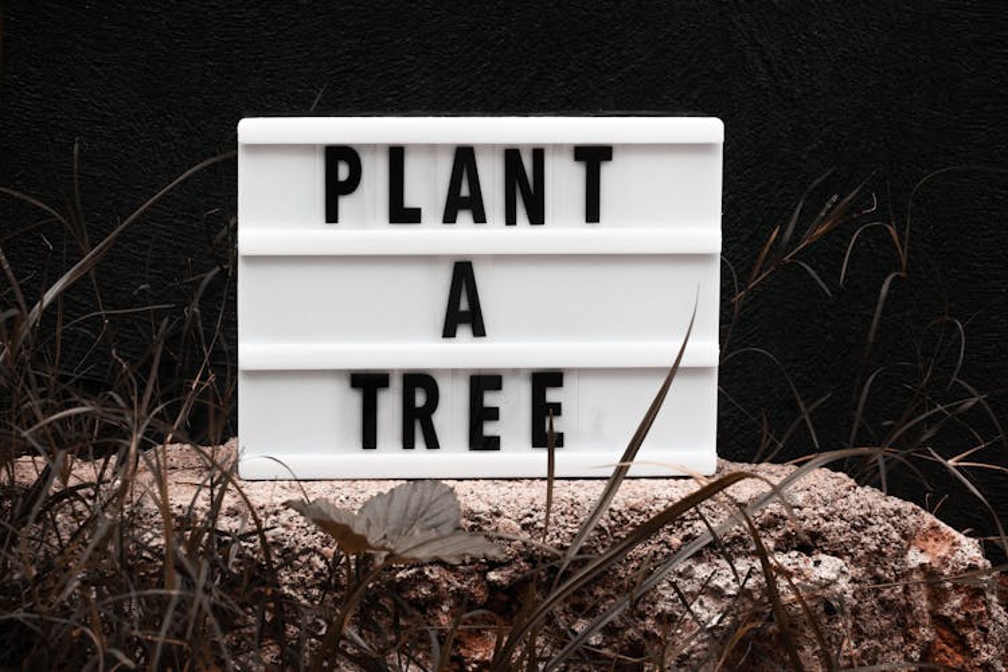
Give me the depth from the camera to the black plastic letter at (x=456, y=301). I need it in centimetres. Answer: Approximately 123 centimetres
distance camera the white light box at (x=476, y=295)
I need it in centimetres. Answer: Approximately 124 centimetres
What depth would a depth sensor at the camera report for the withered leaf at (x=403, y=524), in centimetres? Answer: Approximately 110 centimetres
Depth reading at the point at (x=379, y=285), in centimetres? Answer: Approximately 124 centimetres
